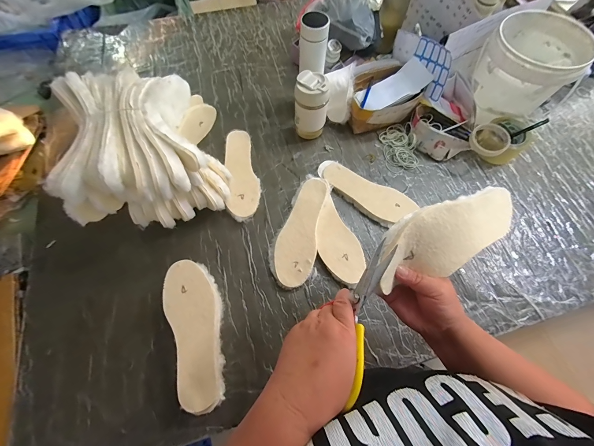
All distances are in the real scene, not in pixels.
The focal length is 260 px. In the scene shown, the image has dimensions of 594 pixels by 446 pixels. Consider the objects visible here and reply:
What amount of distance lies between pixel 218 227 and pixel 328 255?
0.264 m

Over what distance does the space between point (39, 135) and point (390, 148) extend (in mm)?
946

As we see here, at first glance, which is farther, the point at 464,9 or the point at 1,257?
the point at 464,9

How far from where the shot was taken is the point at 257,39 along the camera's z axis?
860 millimetres

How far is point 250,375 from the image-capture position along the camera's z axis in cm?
48.4

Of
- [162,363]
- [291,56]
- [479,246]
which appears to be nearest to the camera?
[479,246]

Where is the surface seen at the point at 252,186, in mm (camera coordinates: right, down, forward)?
(-108, -90, 631)

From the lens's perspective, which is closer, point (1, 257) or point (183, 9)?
point (1, 257)

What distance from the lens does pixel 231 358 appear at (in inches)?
19.32

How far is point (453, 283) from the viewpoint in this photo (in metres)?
0.554

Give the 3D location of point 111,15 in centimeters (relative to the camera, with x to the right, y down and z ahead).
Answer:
(-76.4, -85.7, 106.3)

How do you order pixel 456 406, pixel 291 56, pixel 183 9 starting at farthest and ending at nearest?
pixel 183 9, pixel 291 56, pixel 456 406

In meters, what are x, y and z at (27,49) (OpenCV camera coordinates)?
(-0.879, -0.567, 0.842)

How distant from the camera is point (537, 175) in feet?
2.195

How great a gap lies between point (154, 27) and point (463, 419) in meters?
1.218

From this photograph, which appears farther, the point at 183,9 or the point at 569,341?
the point at 569,341

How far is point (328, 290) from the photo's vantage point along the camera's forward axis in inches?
21.73

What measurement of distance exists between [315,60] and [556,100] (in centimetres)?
75.6

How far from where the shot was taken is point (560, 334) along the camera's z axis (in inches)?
48.29

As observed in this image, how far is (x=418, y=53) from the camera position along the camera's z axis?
67.2 centimetres

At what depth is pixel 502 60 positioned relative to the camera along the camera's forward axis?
589 mm

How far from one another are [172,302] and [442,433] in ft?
1.456

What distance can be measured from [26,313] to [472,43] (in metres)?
1.178
